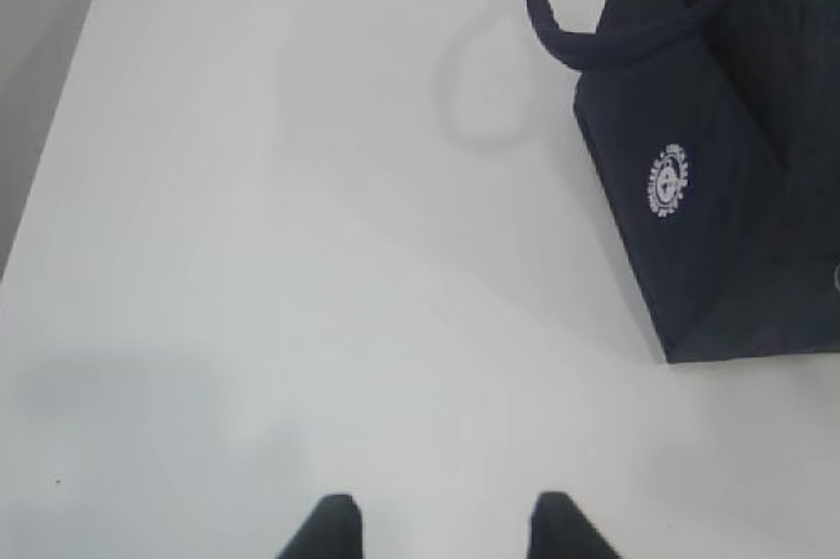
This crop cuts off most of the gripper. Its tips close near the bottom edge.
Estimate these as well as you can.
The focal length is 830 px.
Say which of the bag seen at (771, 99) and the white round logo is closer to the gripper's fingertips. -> the bag
